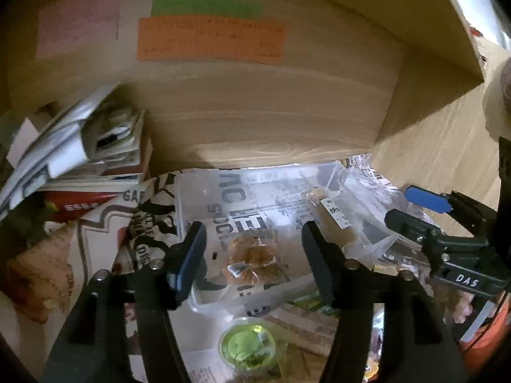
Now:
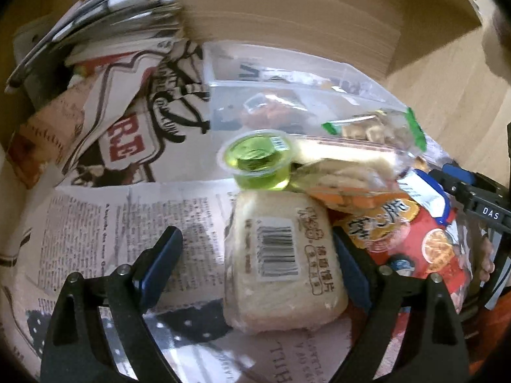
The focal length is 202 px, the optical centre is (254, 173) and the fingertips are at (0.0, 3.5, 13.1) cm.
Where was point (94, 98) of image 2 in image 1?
[76, 255]
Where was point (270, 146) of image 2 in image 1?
[258, 346]
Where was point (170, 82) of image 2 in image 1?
[146, 221]
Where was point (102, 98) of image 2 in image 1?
[84, 255]
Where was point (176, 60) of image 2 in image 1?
[148, 199]
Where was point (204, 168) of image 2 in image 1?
[201, 336]
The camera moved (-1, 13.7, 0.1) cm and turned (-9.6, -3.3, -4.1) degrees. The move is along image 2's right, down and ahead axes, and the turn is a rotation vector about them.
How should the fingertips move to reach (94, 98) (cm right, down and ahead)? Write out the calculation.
Match in image 1: (76, 255)
Lens distortion: too large to triangulate
Depth by eye ≈ 16.5 cm
Right of the camera ≈ -18.5 cm
Down from the camera ≈ -8.8 cm
Offset = (right, down, depth) - fingertips = (-18.5, -8.8, 16.5) - (0.0, 3.5, 13.1) = (-18.5, -12.3, 3.4) cm
Between the fingers? no
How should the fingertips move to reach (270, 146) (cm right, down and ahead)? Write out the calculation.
Match in image 1: (258, 346)
Lens distortion: too large to triangulate
Depth by eye ≈ 14.1 cm
Right of the camera = (x - centre x) * depth / focal length = (270 - 254) * 14.1 / 202 = 1.1 cm
Down from the camera = (y - centre y) * depth / focal length = (146 - 173) * 14.1 / 202 = -1.9 cm
Offset = (right, down, depth) - fingertips = (1.1, -1.9, 14.1) - (0.0, 3.5, 13.1) = (1.1, -5.4, 1.0) cm
Between the fingers? no
